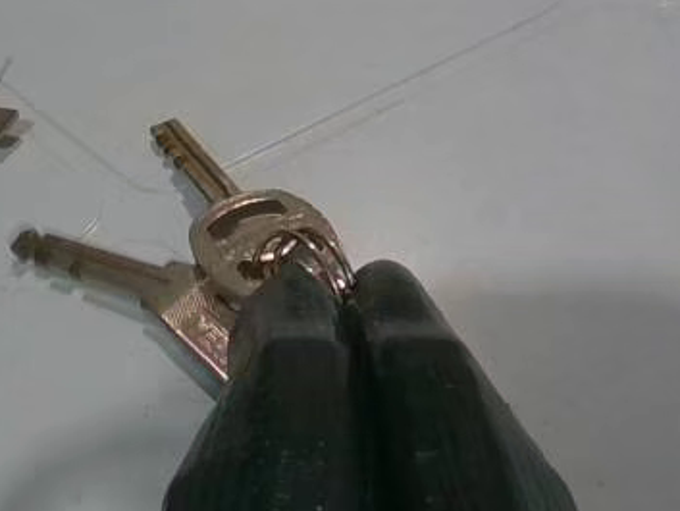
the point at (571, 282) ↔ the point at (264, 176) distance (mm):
56
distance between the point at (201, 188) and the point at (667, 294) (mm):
77
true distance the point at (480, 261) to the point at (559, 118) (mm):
42
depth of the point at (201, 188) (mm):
134
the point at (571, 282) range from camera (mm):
124
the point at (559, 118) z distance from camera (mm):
152
